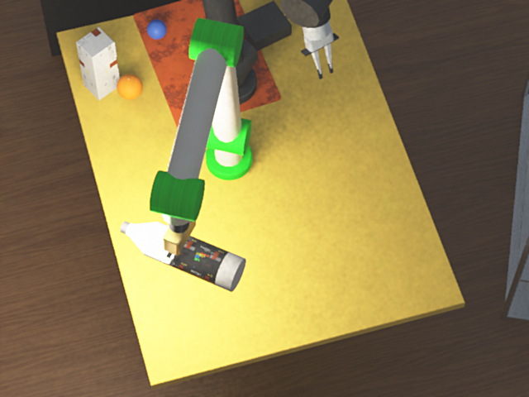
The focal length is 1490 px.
the box near (264, 26) observed depth (centimetres):
425
range offset the ball near (156, 29) behind the bottle near (190, 255) (centimetres):
70
farther one between the surface at (480, 204) and the surface at (226, 166):
surface at (480, 204)
the surface at (150, 25) or the surface at (211, 72) in front:
surface at (211, 72)
3D distance between the bottle near (190, 255) and the ball near (156, 29) (centimetres):
95
line length the box near (264, 26) to the surface at (211, 72) (centimetres):
87
